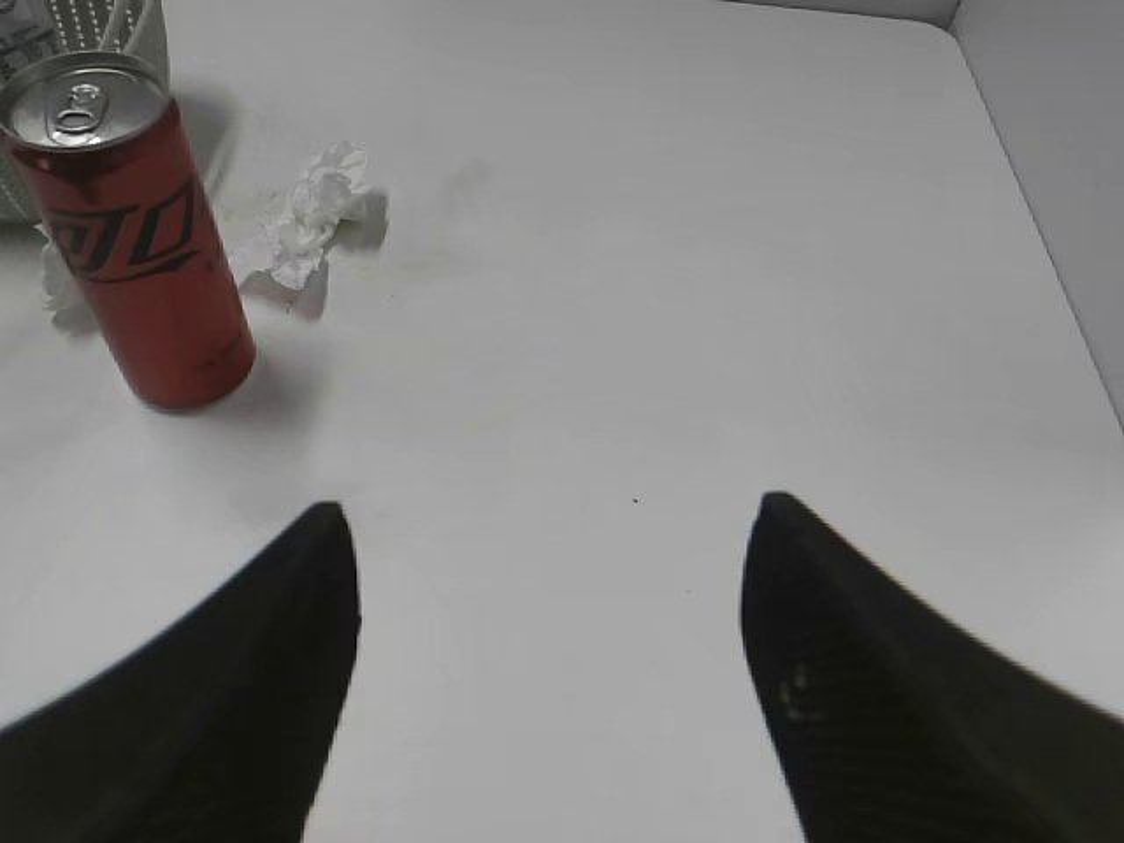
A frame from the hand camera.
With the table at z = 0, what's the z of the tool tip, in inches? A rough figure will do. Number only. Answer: 8
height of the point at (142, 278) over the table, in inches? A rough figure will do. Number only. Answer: 3
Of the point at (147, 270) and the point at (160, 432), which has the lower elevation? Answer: point at (160, 432)
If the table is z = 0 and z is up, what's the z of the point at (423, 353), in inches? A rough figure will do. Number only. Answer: 0
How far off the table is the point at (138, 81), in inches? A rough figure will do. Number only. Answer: 5
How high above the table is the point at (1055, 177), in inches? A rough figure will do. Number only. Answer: 1
